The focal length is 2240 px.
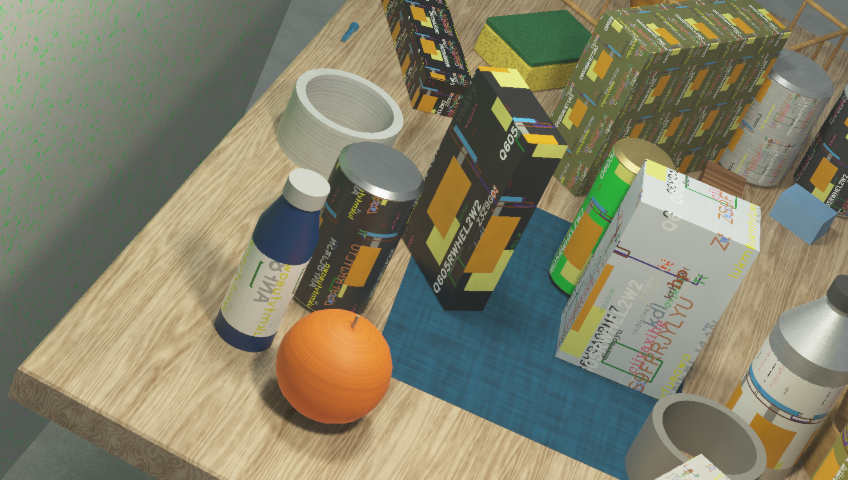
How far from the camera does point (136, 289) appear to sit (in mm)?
1595

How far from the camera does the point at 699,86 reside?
6.324ft

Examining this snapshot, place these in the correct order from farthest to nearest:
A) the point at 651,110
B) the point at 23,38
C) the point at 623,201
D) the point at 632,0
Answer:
the point at 632,0, the point at 651,110, the point at 623,201, the point at 23,38

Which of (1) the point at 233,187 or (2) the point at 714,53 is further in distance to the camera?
(2) the point at 714,53

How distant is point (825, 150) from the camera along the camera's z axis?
6.706ft

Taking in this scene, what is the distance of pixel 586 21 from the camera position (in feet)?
7.16

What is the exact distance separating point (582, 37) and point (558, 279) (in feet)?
1.17

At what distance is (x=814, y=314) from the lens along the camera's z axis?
1.64 metres

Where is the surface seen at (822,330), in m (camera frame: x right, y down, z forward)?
(0.290, 0.066, 1.635)

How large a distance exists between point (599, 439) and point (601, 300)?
0.11 metres

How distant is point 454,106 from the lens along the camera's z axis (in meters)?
1.94

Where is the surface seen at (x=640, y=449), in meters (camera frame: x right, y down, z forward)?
(0.157, 0.152, 1.631)

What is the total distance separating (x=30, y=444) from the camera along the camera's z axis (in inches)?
94.79

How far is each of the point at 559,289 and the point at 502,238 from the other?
0.424 ft

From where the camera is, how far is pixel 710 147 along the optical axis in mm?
2019

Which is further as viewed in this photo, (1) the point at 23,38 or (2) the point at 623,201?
(2) the point at 623,201

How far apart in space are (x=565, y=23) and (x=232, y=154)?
1.441 ft
